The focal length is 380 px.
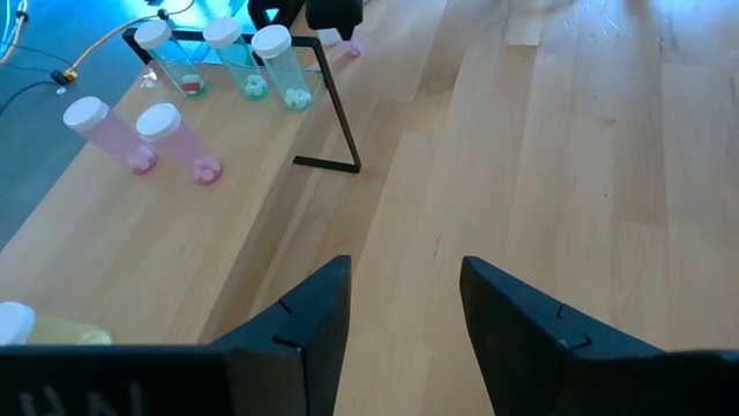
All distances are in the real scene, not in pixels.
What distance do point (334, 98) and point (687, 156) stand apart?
371 mm

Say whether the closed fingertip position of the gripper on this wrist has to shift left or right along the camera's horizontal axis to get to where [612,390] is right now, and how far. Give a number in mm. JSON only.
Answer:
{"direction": "right", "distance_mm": 21}

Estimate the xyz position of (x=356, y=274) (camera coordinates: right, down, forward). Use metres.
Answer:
(-0.017, 0.065, 0.387)

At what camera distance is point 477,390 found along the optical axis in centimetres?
31.7

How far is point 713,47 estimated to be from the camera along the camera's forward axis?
0.449m

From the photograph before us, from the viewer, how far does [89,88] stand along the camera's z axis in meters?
2.100

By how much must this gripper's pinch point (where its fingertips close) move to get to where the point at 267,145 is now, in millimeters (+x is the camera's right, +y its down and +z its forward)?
(-93, -71, 184)

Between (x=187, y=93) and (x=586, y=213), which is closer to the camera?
(x=187, y=93)

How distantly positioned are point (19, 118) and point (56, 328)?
103.03 inches

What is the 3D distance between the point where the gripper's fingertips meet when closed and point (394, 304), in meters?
0.265

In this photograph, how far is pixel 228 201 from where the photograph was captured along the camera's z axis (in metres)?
0.273

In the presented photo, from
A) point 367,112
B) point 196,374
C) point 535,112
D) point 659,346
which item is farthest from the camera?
point 367,112

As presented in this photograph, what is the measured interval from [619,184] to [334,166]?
31.3 cm

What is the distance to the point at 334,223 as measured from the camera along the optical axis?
42.0cm

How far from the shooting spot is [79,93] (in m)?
2.098

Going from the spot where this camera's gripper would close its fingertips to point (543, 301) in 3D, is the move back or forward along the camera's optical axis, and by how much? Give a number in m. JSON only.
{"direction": "back", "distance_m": 0.034}

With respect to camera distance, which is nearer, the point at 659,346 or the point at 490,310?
the point at 490,310

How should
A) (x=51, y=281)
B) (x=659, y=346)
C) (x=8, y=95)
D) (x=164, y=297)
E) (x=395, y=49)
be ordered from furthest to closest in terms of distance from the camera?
(x=8, y=95) → (x=395, y=49) → (x=659, y=346) → (x=51, y=281) → (x=164, y=297)

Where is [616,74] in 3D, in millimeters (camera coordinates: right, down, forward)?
(299, -168, 455)

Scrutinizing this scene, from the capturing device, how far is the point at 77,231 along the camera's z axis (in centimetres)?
28.4

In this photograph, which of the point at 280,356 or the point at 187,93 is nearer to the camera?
the point at 280,356

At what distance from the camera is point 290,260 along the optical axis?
0.407m

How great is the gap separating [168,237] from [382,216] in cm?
21.7

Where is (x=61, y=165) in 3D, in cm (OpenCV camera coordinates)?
(-153.9, -22.6, 182.6)

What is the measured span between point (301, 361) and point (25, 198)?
7.746ft

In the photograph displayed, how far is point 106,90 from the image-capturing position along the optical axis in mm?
2068

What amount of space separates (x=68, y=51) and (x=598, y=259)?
309.0 cm
